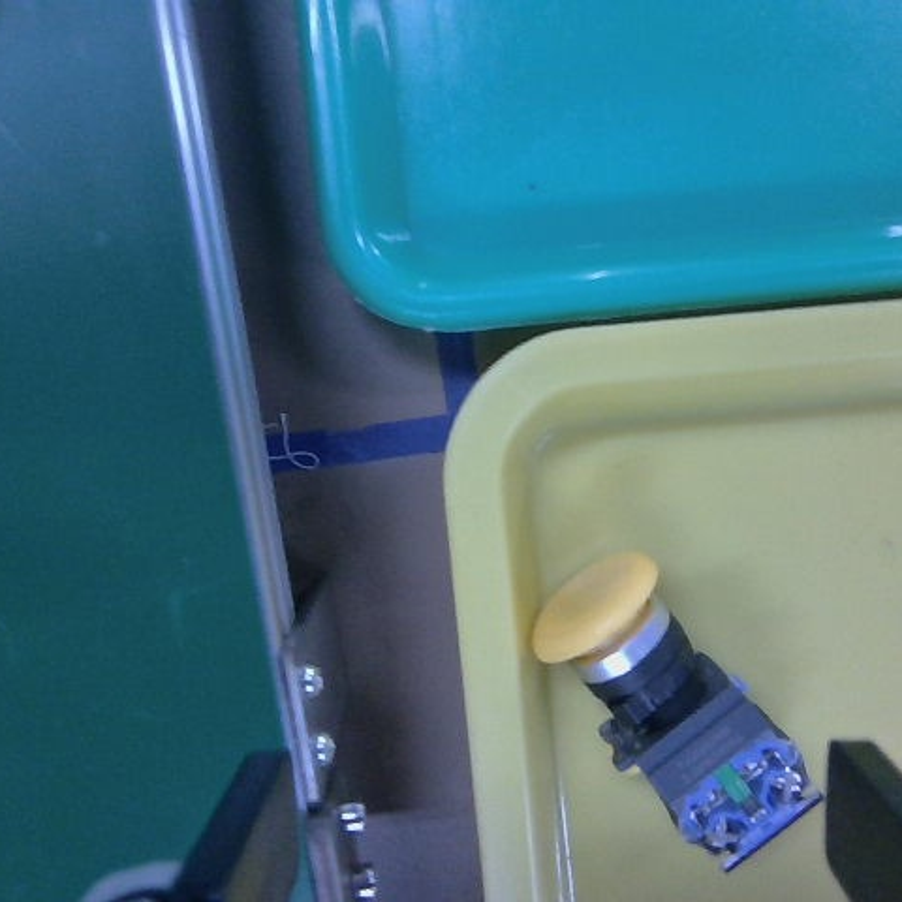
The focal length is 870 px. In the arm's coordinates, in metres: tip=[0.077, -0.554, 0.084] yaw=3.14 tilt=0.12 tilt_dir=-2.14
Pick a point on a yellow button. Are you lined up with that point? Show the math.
Yellow button: pixel (602, 600)
Going straight down, the gripper lands at: (524, 681)
Error right in the image: about 0.020 m
Error up in the image: about 0.020 m
Image right, in the arm's axes = (cos(yaw), sin(yaw)) = (cos(3.14), sin(3.14)) = (-1.000, 0.002)
Image up, in the arm's axes = (-sin(yaw), cos(yaw)) = (-0.002, -1.000)
Move = error right * image right + error up * image up = 0.020 * (-1.000, 0.002) + 0.020 * (-0.002, -1.000) = (-0.020, -0.020) m
Goal = tip + move = (0.077, -0.554) + (-0.020, -0.020) = (0.057, -0.574) m
Distance to move = sqrt((-0.020)^2 + (-0.020)^2) = 0.028 m
Lined up (within 0.02 m)? 0.028 >= 0.02, so no
